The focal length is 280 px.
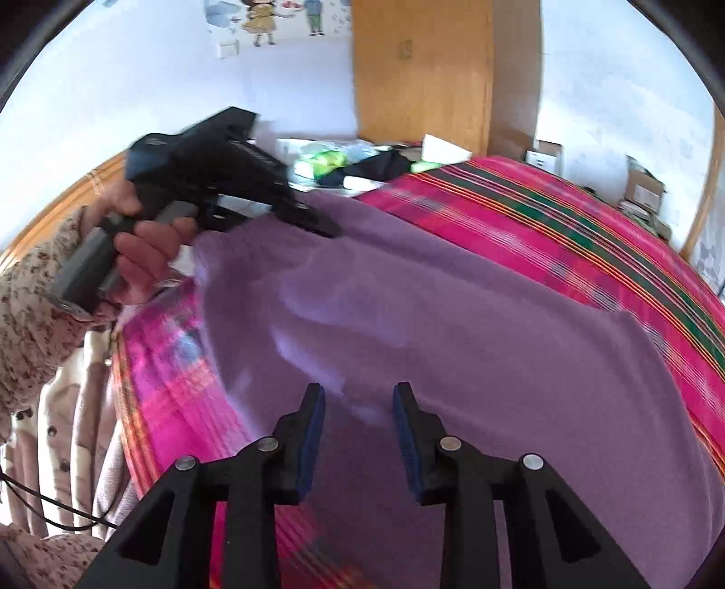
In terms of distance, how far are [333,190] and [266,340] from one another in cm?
58.2

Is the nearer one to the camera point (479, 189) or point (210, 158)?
point (210, 158)

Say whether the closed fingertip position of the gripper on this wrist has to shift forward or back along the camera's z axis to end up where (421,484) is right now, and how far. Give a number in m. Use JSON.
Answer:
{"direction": "back", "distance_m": 0.064}

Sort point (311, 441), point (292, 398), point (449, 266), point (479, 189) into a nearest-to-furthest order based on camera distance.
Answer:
point (311, 441), point (292, 398), point (449, 266), point (479, 189)

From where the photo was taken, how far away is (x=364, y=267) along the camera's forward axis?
0.187 m

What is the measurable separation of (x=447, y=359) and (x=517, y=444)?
2.37 inches

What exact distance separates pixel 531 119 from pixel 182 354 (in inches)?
62.12

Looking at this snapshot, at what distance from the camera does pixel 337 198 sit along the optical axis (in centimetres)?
22.8

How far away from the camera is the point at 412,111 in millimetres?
982

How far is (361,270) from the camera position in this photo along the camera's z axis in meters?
0.185

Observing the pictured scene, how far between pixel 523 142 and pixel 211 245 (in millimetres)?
1460

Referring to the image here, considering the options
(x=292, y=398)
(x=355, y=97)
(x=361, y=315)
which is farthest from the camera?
(x=355, y=97)

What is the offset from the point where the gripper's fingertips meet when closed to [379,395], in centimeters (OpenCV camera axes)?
(0.8, 0.1, 0.3)

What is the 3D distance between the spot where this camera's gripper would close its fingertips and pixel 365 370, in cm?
1.5

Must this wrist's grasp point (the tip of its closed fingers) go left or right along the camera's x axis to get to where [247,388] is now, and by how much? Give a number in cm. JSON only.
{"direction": "left", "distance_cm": 6.2}

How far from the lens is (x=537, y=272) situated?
0.209m

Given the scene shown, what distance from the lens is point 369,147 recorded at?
82.0 centimetres

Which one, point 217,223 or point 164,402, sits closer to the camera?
point 164,402

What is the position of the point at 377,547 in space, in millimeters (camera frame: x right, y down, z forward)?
(7, 99, 90)

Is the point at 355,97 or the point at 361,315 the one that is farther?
the point at 355,97

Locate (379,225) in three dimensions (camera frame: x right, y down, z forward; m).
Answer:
(0.015, -0.074, 0.216)

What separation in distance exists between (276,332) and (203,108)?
4.302 ft

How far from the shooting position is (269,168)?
0.522ft

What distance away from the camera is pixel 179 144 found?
0.125 metres

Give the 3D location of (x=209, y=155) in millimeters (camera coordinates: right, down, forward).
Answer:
(-97, -104, 137)

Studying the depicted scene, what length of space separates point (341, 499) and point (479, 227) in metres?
0.270

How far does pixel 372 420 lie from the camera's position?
127mm
